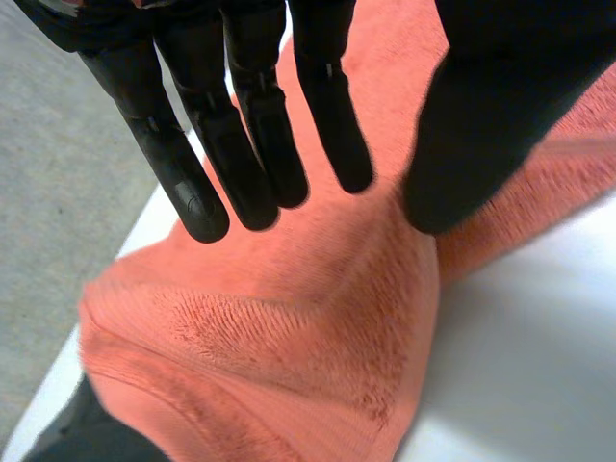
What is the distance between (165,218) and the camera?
1.646 feet

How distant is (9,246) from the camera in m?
0.526

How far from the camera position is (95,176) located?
582mm

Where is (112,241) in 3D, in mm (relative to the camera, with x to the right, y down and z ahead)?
(-316, 11, 604)

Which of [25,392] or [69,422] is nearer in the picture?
[69,422]

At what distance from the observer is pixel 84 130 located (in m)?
0.567

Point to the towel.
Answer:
(289, 327)

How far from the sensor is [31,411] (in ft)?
1.734

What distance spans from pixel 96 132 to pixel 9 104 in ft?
0.353

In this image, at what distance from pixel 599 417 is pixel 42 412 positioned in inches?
23.43

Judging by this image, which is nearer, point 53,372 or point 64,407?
point 64,407

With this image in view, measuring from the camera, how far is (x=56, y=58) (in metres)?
0.538

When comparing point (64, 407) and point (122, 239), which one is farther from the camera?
point (122, 239)

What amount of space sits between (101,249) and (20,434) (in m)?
0.271

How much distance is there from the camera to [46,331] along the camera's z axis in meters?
0.562

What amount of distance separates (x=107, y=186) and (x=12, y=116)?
14.7 centimetres

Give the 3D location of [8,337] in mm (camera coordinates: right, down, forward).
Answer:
(-429, 147, 535)

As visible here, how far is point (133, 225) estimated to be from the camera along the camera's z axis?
24.43 inches
